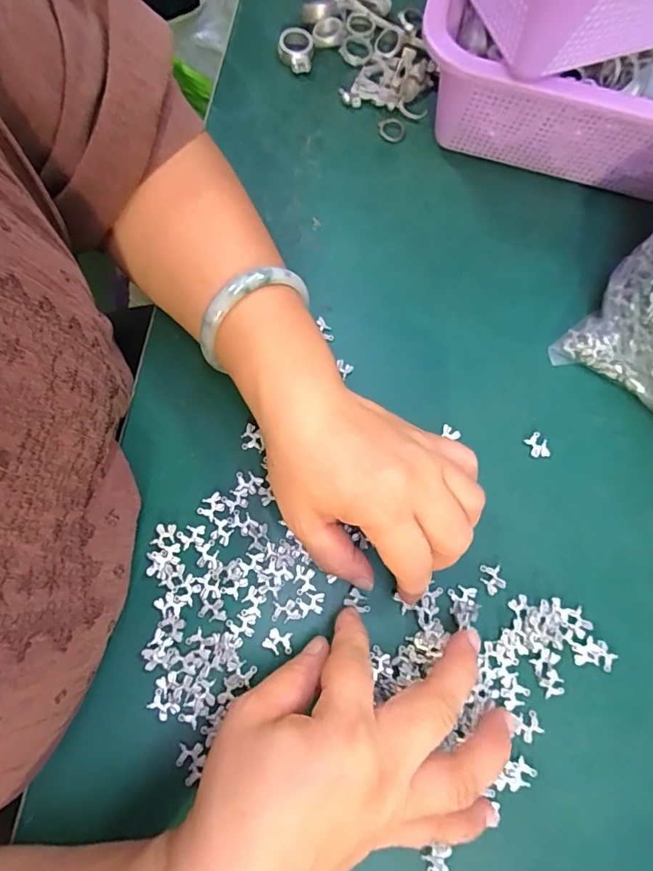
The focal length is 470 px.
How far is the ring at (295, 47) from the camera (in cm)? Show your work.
Endpoints: (296, 26), (296, 75)
Actual size ≈ 3.7 cm
Size in pixels = 75 − 26 = 49 px
Distance from the camera = focal length × actual size / size in pixels = 470 × 3.7 / 49 = 35.5 cm
